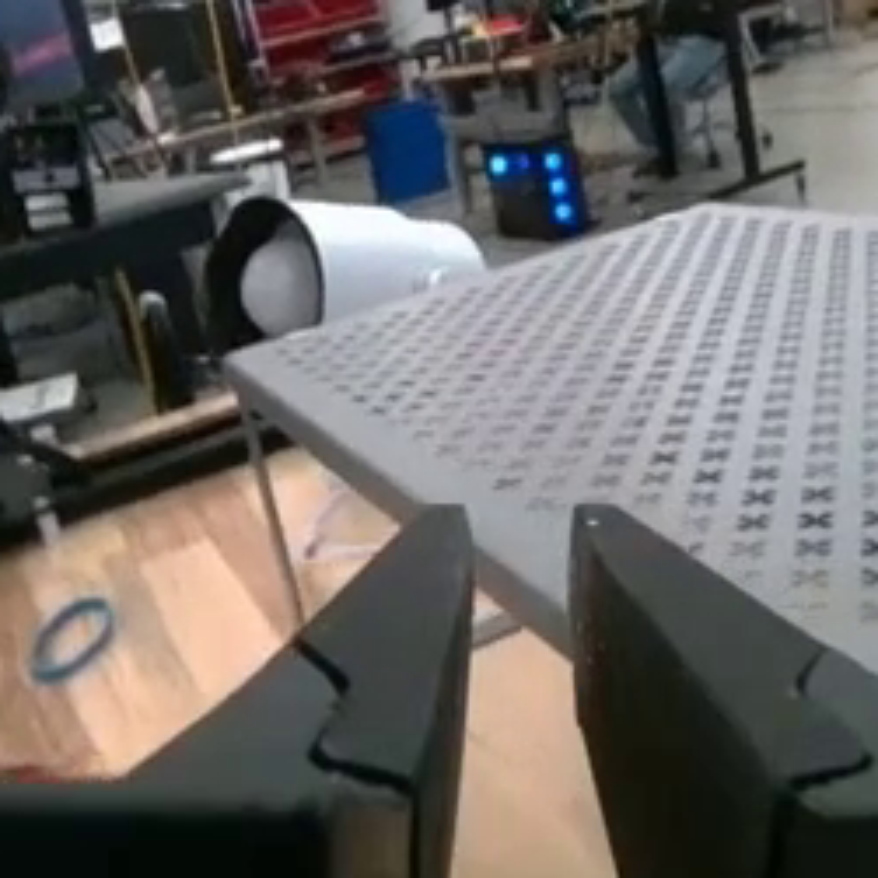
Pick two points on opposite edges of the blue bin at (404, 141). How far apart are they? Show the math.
True size ≈ 43.5 cm
Edges: (399, 101), (414, 198)
Size in the image = sqrt((414 - 399)^2 + (198 - 101)^2) = 98 px
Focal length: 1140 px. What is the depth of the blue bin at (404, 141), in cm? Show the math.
Depth = focal length * true size / size in the image = 1140 * 43.5 / 98 = 506.0 cm
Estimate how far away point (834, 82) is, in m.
5.076
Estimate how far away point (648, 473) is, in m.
0.256
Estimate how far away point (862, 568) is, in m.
0.198
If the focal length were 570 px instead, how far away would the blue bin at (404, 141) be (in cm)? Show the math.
Depth = focal length * true size / size in the image = 570 * 43.5 / 98 = 253.0 cm
